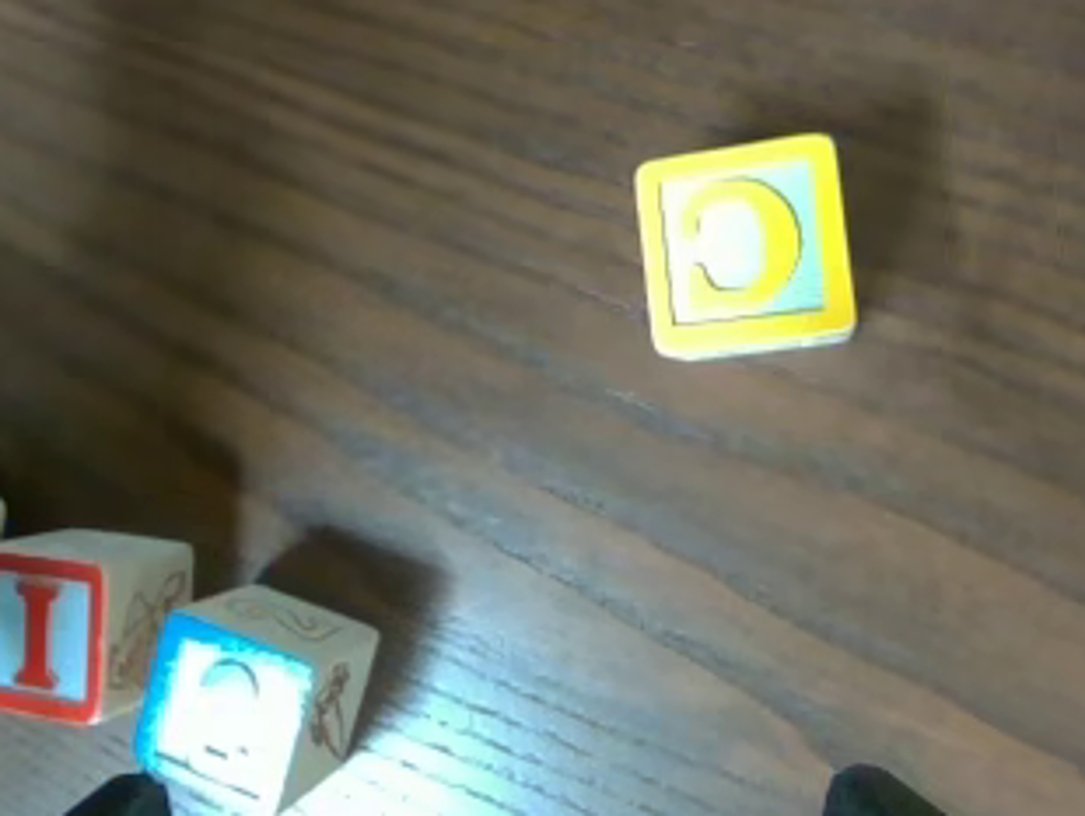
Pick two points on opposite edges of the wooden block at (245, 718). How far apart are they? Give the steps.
Actual size ≈ 3.6 cm
Edges: (221, 793), (286, 597)
Size in the image = sqrt((286 - 221)^2 + (793 - 597)^2) = 206 px
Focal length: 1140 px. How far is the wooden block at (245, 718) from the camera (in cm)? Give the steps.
Depth = focal length * actual size / size in the image = 1140 * 3.6 / 206 = 19.9 cm
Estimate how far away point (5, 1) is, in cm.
24.0
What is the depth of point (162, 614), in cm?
21.9
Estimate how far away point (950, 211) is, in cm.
18.8
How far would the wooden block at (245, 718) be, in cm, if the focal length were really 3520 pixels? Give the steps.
Depth = focal length * actual size / size in the image = 3520 * 3.6 / 206 = 61.5 cm
